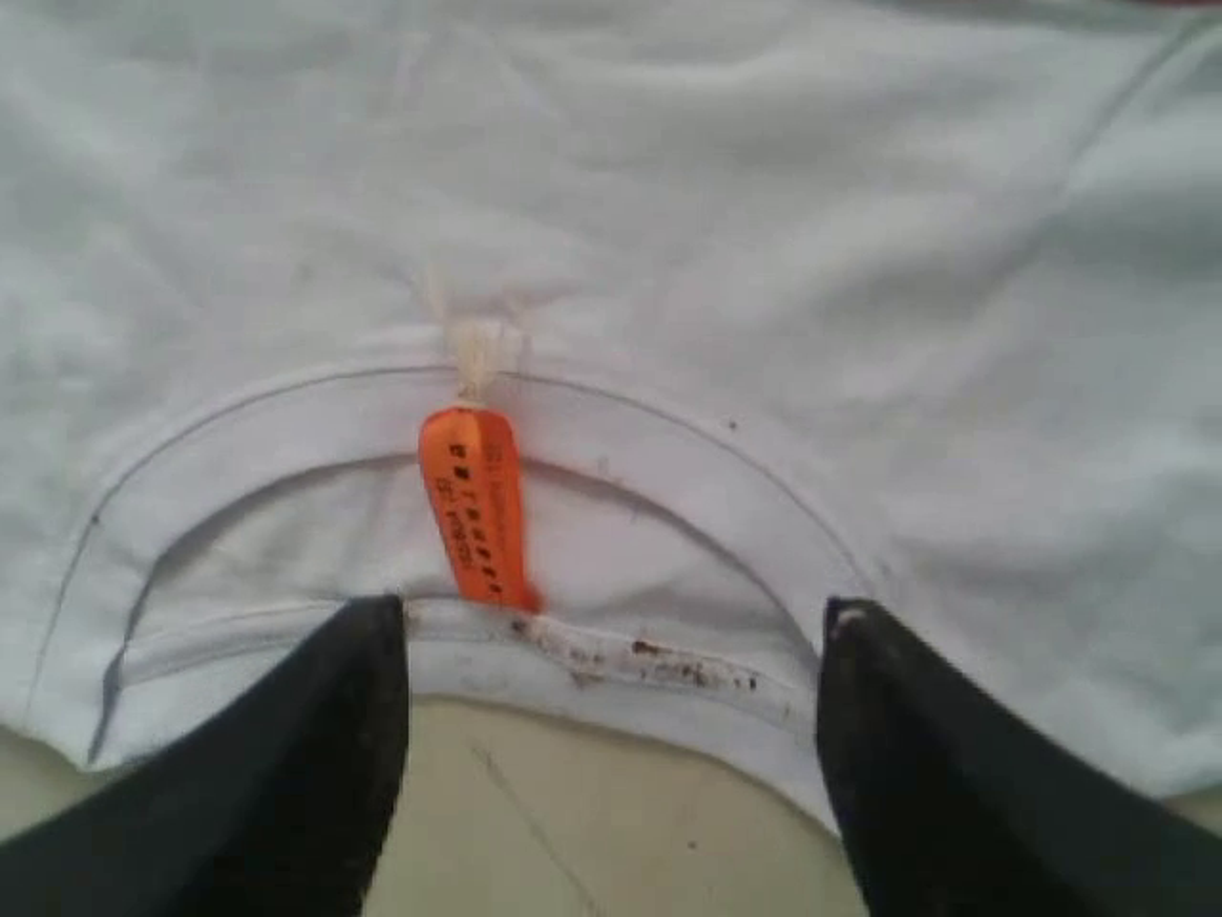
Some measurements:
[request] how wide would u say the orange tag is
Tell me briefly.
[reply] Looks like 19 millimetres.
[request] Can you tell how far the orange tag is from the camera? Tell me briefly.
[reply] Close to 189 millimetres.
